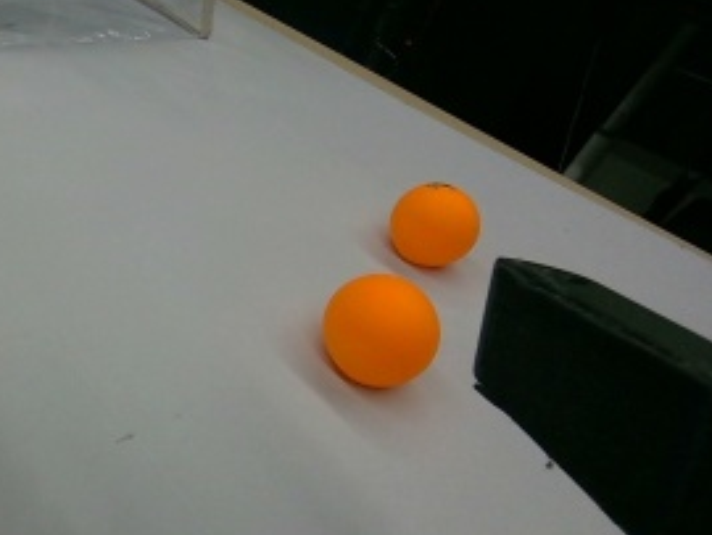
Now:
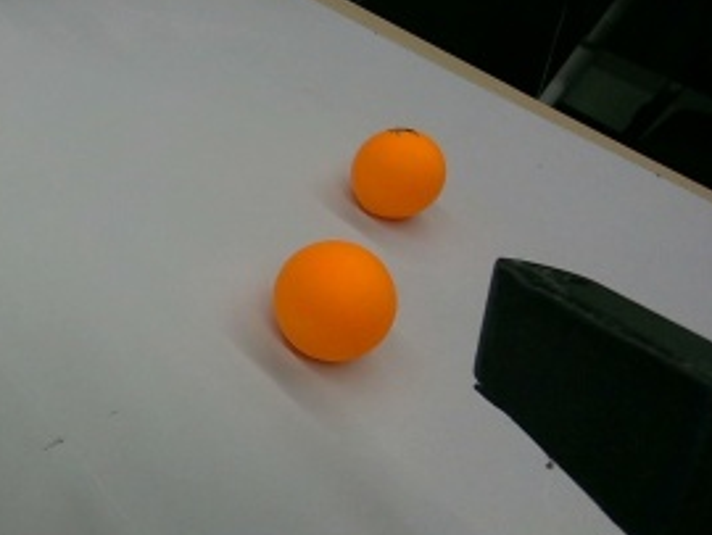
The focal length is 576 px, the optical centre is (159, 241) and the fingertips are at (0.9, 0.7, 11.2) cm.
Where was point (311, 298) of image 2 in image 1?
[362, 323]
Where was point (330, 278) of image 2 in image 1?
[380, 305]
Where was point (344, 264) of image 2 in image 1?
[392, 294]
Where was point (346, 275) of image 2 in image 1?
[394, 303]
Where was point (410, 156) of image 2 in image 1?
[446, 209]
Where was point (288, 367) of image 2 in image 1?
[336, 390]
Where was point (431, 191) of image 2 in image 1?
[466, 242]
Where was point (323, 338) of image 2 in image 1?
[370, 363]
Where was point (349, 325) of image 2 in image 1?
[396, 349]
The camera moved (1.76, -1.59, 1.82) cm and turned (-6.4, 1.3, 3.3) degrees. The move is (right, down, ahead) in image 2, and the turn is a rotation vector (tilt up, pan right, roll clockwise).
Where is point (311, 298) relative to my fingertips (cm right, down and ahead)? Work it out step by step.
Same point in image 1: (362, 323)
Lens distortion: small
Without the rotation = (362, 323) rotated by (6.4, -1.3, -3.3) degrees = (348, 247)
Shift in y = 247 - 298 = -51 px
Pixels from centre = 247 - 241 = 6 px
Depth = (focal length · move down - pixels from centre · move ahead) / shift = (576 · (-1.59) - 6 · 1.82) / (-51) = (-915.84 - 10.92) / (-51) = -926.76 / (-51) = 18.2 cm
Right of the camera = (x - centre x) · depth / focal length = (311 - 159) · 18.2 / 576 = 4.8 cm
Down from the camera = (y - centre y) · depth / focal length = (298 - 241) · 18.2 / 576 = 1.8 cm
From the fingertips = (right, down, depth) - fingertips = (4.8, 1.8, 18.2) - (0.9, 0.7, 11.2) = (3.9, 1.1, 7.0) cm
Would closing now pinch that exact spot? no
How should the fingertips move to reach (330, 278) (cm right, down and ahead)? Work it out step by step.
Same point in image 1: (380, 305)
Lens distortion: small
Without the rotation = (380, 305) rotated by (6.4, -1.3, -3.3) degrees = (366, 228)
Shift in y = 228 - 278 = -50 px
Pixels from centre = 228 - 241 = -13 px
Depth = (focal length · move down - pixels from centre · move ahead) / shift = (576 · (-1.59) - (-13) · 1.82) / (-50) = (-915.84 - (-23.66)) / (-50) = -892.18 / (-50) = 17.8 cm
Right of the camera = (x - centre x) · depth / focal length = (330 - 159) · 17.8 / 576 = 5.3 cm
Down from the camera = (y - centre y) · depth / focal length = (278 - 241) · 17.8 / 576 = 1.1 cm
From the fingertips = (right, down, depth) - fingertips = (5.3, 1.1, 17.8) - (0.9, 0.7, 11.2) = (4.4, 0.4, 6.6) cm
Would closing now pinch that exact spot? no
